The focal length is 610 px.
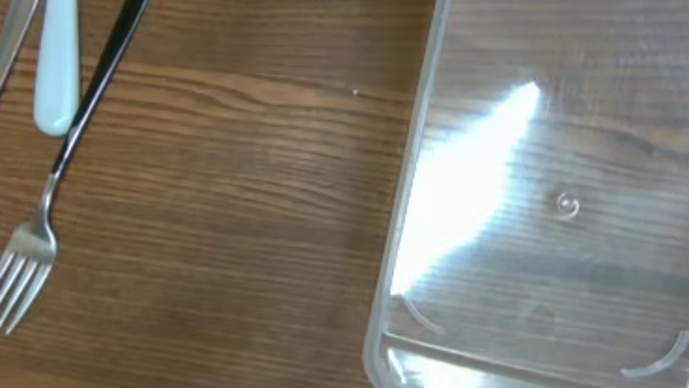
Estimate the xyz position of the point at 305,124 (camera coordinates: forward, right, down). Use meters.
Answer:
(0.305, -0.020, -0.034)

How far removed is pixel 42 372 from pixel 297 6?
0.729ft

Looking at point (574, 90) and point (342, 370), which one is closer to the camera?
point (342, 370)

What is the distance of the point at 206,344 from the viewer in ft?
0.954

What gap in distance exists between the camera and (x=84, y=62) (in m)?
0.304

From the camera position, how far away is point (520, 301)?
299 millimetres

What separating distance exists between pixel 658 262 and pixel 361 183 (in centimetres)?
15.2

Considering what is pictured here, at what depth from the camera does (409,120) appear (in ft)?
1.009

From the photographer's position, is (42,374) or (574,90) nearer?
(42,374)

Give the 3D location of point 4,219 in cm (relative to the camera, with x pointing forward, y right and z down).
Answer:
(29.4, -16.9, 1.2)

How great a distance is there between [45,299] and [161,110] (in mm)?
110

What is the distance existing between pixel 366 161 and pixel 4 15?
0.645 feet

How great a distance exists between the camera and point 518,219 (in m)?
0.304

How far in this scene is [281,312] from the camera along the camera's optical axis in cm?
29.4

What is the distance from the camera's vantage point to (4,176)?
296mm

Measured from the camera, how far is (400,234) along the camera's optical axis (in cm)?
30.0

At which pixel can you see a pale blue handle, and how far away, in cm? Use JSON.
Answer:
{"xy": [55, 40], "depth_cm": 30.2}
